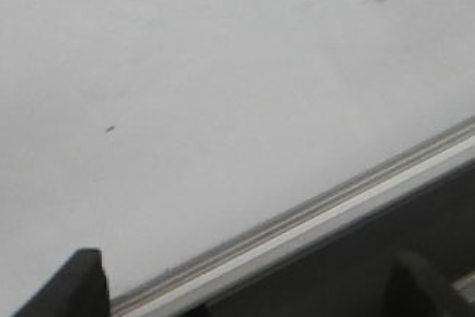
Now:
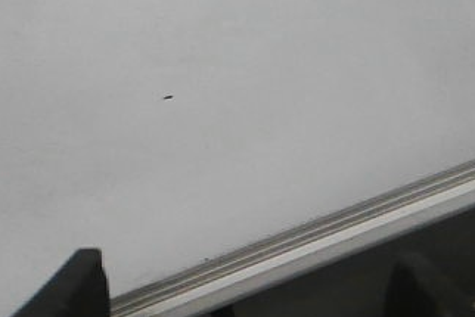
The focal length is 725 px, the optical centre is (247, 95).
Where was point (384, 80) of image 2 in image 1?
[303, 91]
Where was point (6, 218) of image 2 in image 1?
out of view
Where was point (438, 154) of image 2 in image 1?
[363, 151]
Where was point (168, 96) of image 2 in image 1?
[111, 127]
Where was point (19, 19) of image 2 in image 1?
out of view
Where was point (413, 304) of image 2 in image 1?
on the gripper
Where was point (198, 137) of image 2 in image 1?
[140, 161]
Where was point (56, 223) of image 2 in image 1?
[20, 252]
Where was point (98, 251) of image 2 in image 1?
on the gripper
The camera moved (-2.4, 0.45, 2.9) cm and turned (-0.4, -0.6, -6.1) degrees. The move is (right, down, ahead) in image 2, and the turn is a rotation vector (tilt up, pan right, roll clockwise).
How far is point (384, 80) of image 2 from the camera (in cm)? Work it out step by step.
Match in image 1: (303, 91)
Lens distortion: small
Corrected for the turn = (303, 91) rotated by (0.4, 0.6, 6.1) degrees = (311, 92)
Parallax in x = 311 - 384 = -73 px
Pixels from centre = 311 - 247 = 64 px
Depth = (focal length × move right - pixels from centre × move ahead) / parallax = (725 × (-2.4) - 64 × 2.9) / (-73) = (-1740 - 185.6) / (-73) = -1925.6 / (-73) = 26.4 cm
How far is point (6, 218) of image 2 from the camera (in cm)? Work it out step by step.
Match in image 1: out of view, so can't triangulate
Estimated depth ≈ 24.6 cm
